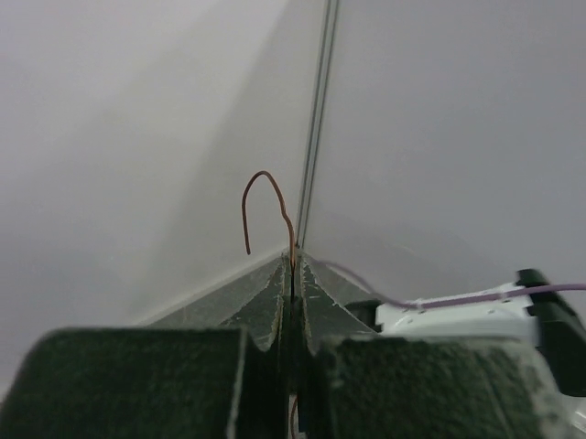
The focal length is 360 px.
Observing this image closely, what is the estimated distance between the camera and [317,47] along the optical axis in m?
0.916

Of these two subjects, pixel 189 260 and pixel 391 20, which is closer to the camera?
pixel 391 20

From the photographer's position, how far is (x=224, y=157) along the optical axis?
2.778 feet

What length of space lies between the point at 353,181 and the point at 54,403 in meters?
0.989

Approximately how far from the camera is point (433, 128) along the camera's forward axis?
0.804 metres

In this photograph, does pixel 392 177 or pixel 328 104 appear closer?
pixel 392 177

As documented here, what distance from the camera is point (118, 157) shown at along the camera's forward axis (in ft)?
2.172

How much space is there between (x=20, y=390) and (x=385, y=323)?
0.461 meters

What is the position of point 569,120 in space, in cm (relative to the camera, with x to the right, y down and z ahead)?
(48.5, -17.9, 63.5)

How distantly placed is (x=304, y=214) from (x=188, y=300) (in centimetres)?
44.4

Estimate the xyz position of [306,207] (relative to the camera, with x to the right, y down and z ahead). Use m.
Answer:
(0.024, -0.042, 1.143)

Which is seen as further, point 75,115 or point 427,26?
point 427,26

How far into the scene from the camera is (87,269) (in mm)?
707

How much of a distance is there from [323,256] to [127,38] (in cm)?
80.1

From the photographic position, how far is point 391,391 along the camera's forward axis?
3.1 centimetres

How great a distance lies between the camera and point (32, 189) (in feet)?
1.904

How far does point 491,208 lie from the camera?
2.540ft
